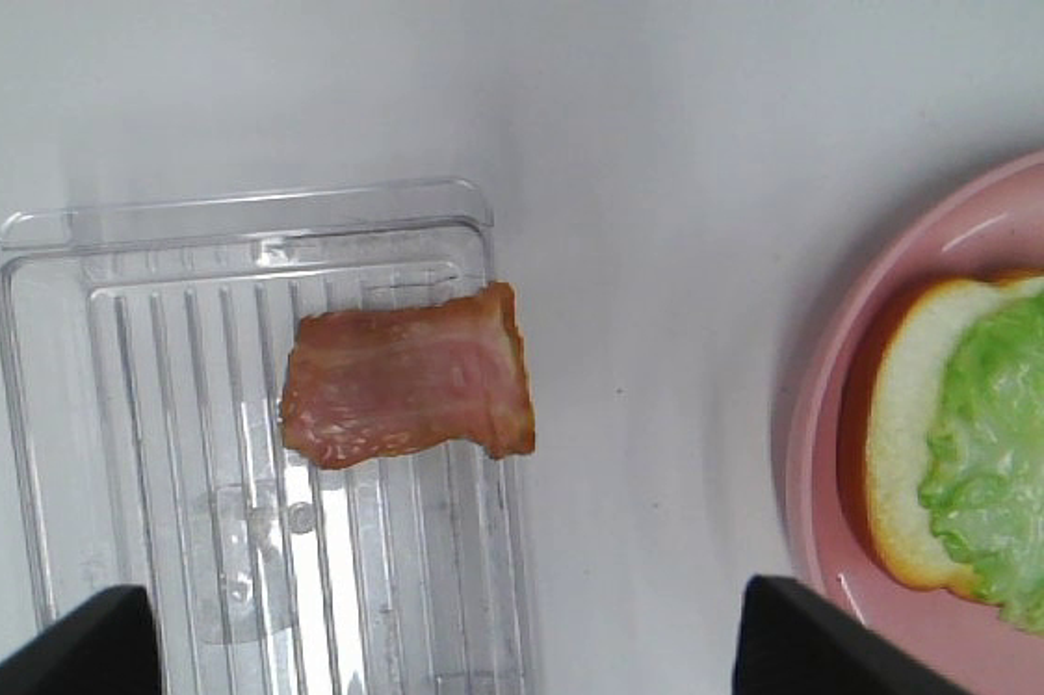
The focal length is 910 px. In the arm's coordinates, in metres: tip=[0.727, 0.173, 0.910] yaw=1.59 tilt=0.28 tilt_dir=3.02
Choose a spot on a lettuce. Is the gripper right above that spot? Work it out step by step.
Lettuce: pixel (979, 491)
Going straight down, the gripper lands at: (414, 456)
Gap right in the picture ≈ 0.167 m
Gap up in the picture ≈ -0.005 m
Picture right, in the arm's axes = (cos(yaw), sin(yaw)) = (cos(1.59), sin(1.59)) = (-0.019, 1.000)
Picture up, in the arm's axes = (-sin(yaw), cos(yaw)) = (-1.000, -0.019)
Move = gap right × picture right + gap up × picture up = 0.167 × (-0.019, 1.000) + (-0.005) × (-1.000, -0.019) = (0.002, 0.167) m
New position = tip + move = (0.727, 0.173) + (0.002, 0.167) = (0.729, 0.340) m
Length of the move = √(0.002² + 0.167²) = 0.167 m
Lined up (within 0.02 m)? 0.167 ≥ 0.02, so no
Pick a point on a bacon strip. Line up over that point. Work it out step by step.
Bacon strip: pixel (385, 381)
Going straight down, the gripper lands at: (414, 456)
Gap right in the picture ≈ -0.010 m
Gap up in the picture ≈ 0.023 m
Picture right, in the arm's axes = (cos(yaw), sin(yaw)) = (cos(1.59), sin(1.59)) = (-0.019, 1.000)
Picture up, in the arm's axes = (-sin(yaw), cos(yaw)) = (-1.000, -0.019)
Move = gap right × picture right + gap up × picture up = -0.010 × (-0.019, 1.000) + 0.023 × (-1.000, -0.019) = (-0.023, -0.010) m
New position = tip + move = (0.727, 0.173) + (-0.023, -0.010) = (0.704, 0.163) m
Length of the move = √((-0.023)² + (-0.010)²) = 0.025 m
Lined up to begin with (within 0.02 m)? 0.025 ≥ 0.02, so no
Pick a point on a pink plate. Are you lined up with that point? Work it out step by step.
Pink plate: pixel (983, 231)
Going straight down, the gripper lands at: (414, 456)
Gap right in the picture ≈ 0.177 m
Gap up in the picture ≈ 0.074 m
Picture right, in the arm's axes = (cos(yaw), sin(yaw)) = (cos(1.59), sin(1.59)) = (-0.019, 1.000)
Picture up, in the arm's axes = (-sin(yaw), cos(yaw)) = (-1.000, -0.019)
Move = gap right × picture right + gap up × picture up = 0.177 × (-0.019, 1.000) + 0.074 × (-1.000, -0.019) = (-0.077, 0.176) m
New position = tip + move = (0.727, 0.173) + (-0.077, 0.176) = (0.650, 0.349) m
Length of the move = √((-0.077)² + 0.176²) = 0.192 m
Lined up (within 0.02 m)? 0.192 ≥ 0.02, so no
